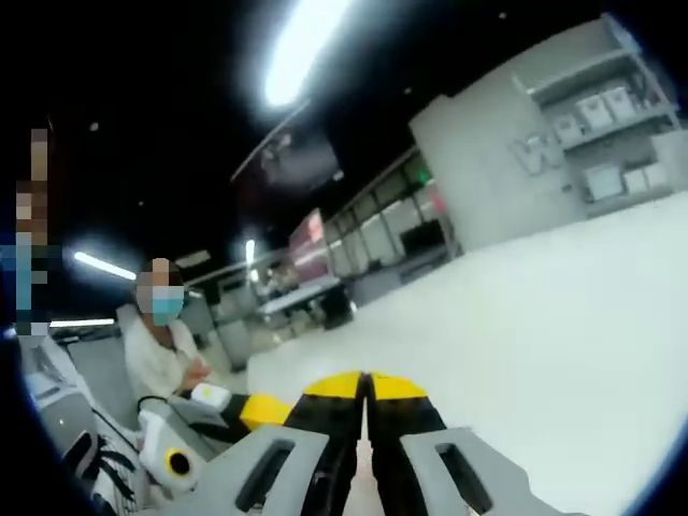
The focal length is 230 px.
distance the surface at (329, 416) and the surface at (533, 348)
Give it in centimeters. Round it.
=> About 23 cm apart.
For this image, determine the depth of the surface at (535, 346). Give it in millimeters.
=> That's 178 mm.
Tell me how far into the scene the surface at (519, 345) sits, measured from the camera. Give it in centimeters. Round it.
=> I'd say 20 cm.
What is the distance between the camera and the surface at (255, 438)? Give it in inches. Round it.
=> I'd estimate 2 in.
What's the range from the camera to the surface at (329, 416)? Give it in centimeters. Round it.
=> Close to 7 cm.
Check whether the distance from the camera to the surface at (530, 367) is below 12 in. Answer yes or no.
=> Yes.
